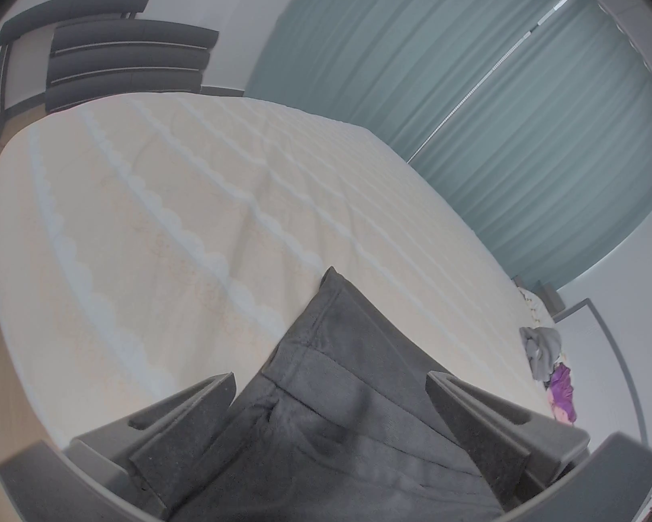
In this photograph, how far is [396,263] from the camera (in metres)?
0.289

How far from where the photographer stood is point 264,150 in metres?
0.287

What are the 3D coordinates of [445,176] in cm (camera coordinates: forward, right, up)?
(128.0, 83.1, 60.7)

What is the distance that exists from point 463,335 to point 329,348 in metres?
0.268

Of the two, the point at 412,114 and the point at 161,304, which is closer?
the point at 161,304

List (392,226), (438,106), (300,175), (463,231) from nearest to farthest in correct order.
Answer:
1. (300,175)
2. (392,226)
3. (463,231)
4. (438,106)

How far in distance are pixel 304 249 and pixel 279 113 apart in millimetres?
444

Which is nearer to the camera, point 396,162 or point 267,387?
point 267,387

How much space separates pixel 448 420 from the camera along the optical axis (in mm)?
64

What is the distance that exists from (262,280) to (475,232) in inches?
66.20

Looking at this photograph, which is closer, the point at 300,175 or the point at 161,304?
the point at 161,304

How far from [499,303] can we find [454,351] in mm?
475

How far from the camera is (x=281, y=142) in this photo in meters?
0.338

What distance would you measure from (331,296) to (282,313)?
0.129 ft

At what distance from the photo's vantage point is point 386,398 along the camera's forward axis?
5.12 inches

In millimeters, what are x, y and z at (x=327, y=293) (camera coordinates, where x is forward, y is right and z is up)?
(160, 1, -25)

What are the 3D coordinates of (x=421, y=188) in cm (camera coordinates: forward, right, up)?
(81.9, 40.6, 31.5)

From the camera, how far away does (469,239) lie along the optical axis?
78.9 centimetres

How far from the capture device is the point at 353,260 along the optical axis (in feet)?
0.777

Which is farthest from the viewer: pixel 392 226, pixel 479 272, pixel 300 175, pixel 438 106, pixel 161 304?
pixel 438 106

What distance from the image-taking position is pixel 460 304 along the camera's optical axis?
338 mm

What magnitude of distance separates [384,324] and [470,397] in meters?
0.118

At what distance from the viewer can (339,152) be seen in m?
0.473
